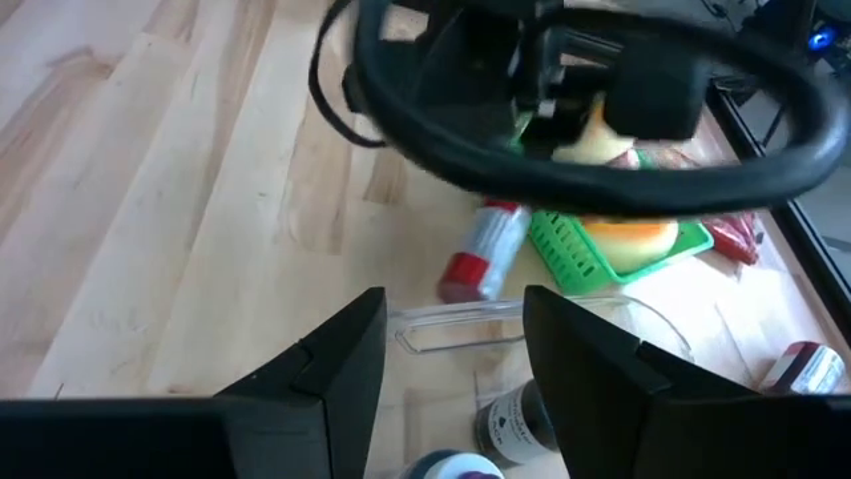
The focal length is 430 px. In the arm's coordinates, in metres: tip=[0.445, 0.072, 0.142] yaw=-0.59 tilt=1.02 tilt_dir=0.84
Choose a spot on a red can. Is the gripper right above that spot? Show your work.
Red can: pixel (480, 264)
Going straight down, the gripper lands at: (376, 439)
Gap right in the picture ≈ 0.044 m
Gap up in the picture ≈ 0.081 m
Picture right, in the arm's axes = (cos(yaw), sin(yaw)) = (cos(-0.59), sin(-0.59)) = (0.831, -0.556)
Picture up, in the arm's axes = (-sin(yaw), cos(yaw)) = (0.556, 0.831)
Move = gap right × picture right + gap up × picture up = 0.044 × (0.831, -0.556) + 0.081 × (0.556, 0.831) = (0.082, 0.043) m
Goal = tip + move = (0.445, 0.072) + (0.082, 0.043) = (0.527, 0.115) m
Distance to move = √(0.082² + 0.043²) = 0.093 m
Lined up (within 0.02 m)? 0.093 ≥ 0.02, so no
